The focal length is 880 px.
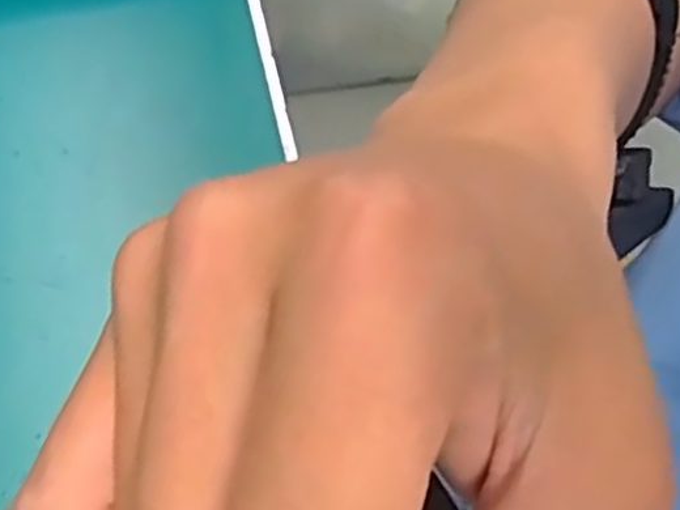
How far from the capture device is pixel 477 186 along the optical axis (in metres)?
0.15

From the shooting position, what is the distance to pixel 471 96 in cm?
19.4

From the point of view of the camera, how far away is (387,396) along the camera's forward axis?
0.323 ft

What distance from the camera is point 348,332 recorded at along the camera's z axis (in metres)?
0.10

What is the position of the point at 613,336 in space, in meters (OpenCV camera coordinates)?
(0.039, 0.012, 0.132)

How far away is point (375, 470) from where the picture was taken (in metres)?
0.10

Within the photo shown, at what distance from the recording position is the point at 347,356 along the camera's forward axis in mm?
98

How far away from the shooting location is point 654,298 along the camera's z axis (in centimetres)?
33.1

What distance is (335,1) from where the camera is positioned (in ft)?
3.42

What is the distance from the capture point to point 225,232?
0.377ft
